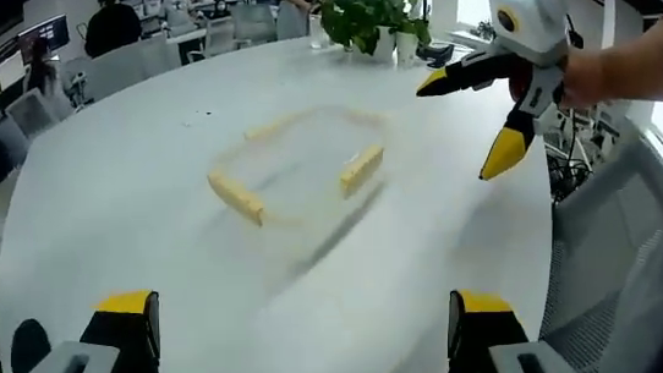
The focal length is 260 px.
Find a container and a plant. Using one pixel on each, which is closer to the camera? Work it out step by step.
Container: at (303, 177), depth: about 30.7 cm
Plant: at (355, 11), depth: about 66.8 cm
Compare the depths: 30.7 < 66.8
Closer to the camera: container
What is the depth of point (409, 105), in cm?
47.5
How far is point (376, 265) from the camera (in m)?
0.210
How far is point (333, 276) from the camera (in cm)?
20.3
